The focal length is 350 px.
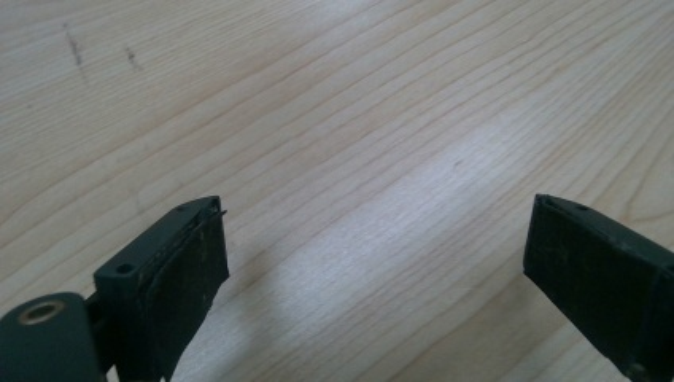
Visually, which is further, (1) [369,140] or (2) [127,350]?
(1) [369,140]

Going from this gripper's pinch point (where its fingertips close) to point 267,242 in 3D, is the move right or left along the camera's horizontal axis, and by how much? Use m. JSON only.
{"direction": "left", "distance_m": 0.033}

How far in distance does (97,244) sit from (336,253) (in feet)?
0.27

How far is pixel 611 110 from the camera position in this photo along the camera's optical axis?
0.13 meters

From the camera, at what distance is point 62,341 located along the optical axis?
5.1cm

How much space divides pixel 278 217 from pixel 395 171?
0.146 ft

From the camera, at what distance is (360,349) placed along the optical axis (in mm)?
103

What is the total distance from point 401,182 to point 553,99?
0.233 feet

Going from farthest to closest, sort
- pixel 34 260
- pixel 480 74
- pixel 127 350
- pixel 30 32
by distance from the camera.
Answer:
pixel 30 32 → pixel 480 74 → pixel 34 260 → pixel 127 350

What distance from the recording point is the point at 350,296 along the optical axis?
4.29 inches

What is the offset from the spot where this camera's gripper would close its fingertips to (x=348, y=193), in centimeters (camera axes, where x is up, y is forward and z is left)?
(0.7, 0.9, 0.5)

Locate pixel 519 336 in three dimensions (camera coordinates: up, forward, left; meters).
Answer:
(-0.043, 0.103, -0.054)

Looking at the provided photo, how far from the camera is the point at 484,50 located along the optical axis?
0.15 meters

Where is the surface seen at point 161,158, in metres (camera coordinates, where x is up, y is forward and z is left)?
(0.013, 0.132, 0.067)

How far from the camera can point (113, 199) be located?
12.6cm

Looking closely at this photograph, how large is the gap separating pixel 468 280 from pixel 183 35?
0.514 ft

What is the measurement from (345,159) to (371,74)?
0.04 metres

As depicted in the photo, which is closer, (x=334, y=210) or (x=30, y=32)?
(x=334, y=210)

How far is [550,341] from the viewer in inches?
4.00

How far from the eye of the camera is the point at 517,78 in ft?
0.46

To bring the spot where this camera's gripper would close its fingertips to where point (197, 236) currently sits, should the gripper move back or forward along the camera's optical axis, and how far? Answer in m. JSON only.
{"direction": "back", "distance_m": 0.037}

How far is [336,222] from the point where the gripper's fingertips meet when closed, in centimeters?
1.2

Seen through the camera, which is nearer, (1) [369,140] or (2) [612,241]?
(2) [612,241]

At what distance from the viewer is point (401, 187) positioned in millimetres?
123

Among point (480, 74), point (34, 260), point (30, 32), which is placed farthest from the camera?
point (30, 32)

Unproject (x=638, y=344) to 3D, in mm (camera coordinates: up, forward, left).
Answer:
(-28, 63, -55)

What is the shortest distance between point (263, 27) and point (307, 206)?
0.09 meters
